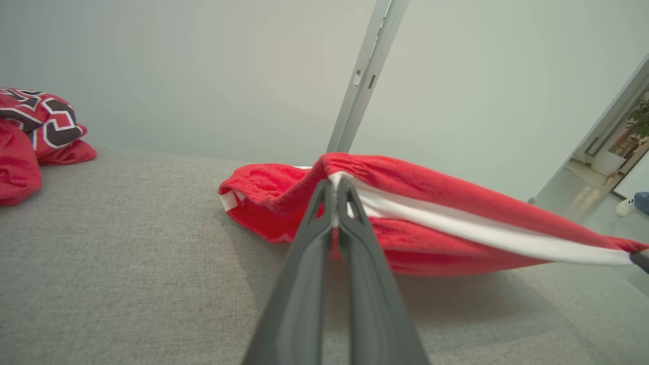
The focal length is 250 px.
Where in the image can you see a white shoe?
[625, 207]

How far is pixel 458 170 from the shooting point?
89.0 cm

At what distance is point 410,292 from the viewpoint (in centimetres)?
22.7

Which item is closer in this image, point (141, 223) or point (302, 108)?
point (141, 223)

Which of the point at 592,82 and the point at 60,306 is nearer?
the point at 60,306

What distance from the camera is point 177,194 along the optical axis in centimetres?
25.1

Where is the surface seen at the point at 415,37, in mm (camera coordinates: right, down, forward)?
(228, -341, 605)

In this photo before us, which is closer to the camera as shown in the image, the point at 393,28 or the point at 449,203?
the point at 449,203

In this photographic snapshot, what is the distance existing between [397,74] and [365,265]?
67.6 cm

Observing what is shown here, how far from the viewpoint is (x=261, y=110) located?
0.60 metres

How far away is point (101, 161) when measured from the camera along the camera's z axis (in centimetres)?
26.5

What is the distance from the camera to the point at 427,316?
21.2cm

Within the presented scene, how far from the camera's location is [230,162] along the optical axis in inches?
14.09

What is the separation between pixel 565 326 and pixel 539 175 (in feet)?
3.39

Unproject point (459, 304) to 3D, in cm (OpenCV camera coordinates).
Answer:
(13.2, 12.6, 23.3)

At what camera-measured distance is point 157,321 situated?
0.492ft

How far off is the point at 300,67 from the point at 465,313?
543 mm

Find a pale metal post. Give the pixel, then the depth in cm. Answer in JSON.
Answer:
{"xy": [367, 76], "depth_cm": 63.2}

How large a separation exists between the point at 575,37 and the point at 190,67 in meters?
1.09
